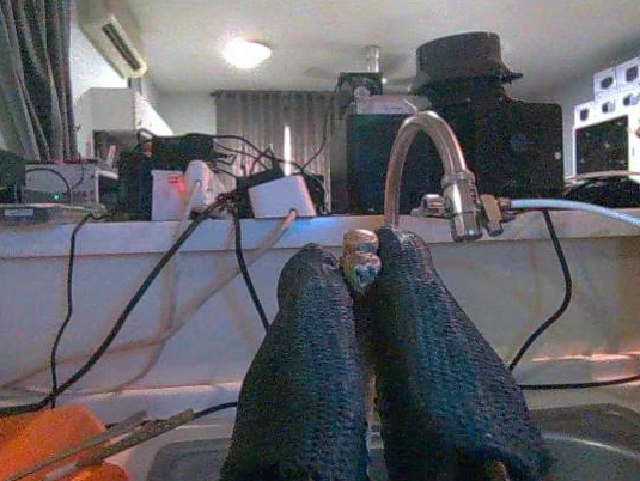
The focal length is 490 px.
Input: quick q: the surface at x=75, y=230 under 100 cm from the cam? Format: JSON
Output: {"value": true}
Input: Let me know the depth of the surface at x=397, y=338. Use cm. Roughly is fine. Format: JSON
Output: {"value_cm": 7}
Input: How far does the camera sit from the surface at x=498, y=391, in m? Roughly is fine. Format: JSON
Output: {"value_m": 0.06}
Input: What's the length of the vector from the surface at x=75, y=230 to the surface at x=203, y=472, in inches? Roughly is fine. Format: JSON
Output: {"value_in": 11}
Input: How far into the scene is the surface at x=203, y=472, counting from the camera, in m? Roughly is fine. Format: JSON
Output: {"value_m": 0.45}
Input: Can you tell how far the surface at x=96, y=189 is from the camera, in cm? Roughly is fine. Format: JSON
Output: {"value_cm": 93}
